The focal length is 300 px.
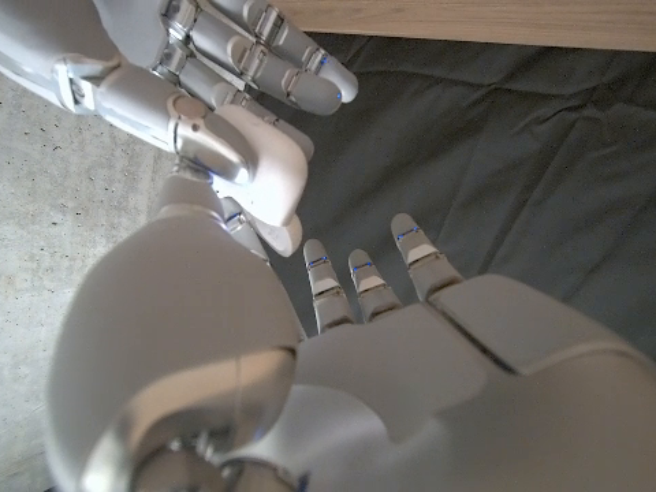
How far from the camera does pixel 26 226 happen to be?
2.013ft

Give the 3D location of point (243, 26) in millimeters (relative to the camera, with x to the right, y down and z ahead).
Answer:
(-46, -108, 163)

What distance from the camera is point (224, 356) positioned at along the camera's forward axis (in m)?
0.043

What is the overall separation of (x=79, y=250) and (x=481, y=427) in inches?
36.14

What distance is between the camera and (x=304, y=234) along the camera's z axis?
73.7cm

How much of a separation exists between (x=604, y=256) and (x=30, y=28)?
56.5 centimetres

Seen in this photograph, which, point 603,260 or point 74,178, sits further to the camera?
point 74,178

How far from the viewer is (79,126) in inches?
24.65

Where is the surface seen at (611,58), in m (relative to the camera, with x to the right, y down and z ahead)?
(0.339, -0.208, 0.403)

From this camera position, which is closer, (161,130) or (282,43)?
(161,130)

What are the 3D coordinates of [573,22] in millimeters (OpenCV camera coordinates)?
(270, -228, 368)

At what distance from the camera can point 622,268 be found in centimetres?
41.4

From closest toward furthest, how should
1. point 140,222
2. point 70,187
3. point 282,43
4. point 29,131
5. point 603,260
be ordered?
point 282,43, point 603,260, point 29,131, point 70,187, point 140,222

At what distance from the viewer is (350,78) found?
17.2 cm

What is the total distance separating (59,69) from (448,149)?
0.522 meters

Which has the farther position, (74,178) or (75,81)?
(74,178)

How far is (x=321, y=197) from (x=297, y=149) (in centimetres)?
57.5

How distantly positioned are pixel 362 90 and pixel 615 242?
1.472 ft

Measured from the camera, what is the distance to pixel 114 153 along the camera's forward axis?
0.690 metres

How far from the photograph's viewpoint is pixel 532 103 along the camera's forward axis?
45.4 cm

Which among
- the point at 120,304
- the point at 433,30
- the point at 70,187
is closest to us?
the point at 120,304

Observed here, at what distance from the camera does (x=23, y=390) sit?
0.717 meters

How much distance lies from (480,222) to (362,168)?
236 mm
